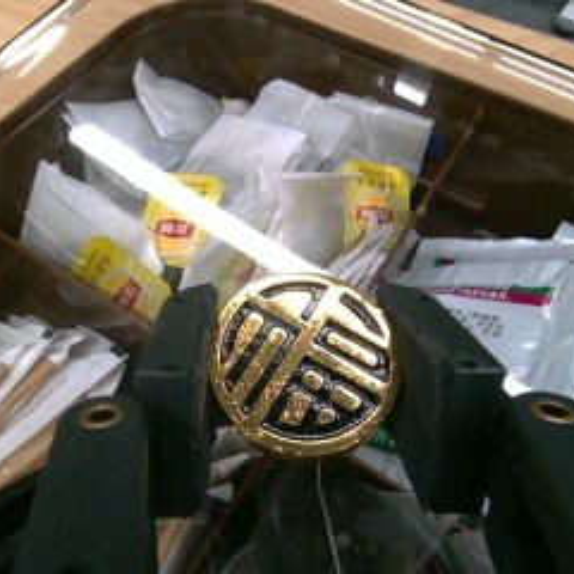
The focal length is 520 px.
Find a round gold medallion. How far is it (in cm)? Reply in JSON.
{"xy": [304, 388], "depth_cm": 8.6}
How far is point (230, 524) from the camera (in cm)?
11.5
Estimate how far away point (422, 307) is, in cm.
8.9
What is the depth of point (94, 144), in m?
0.18
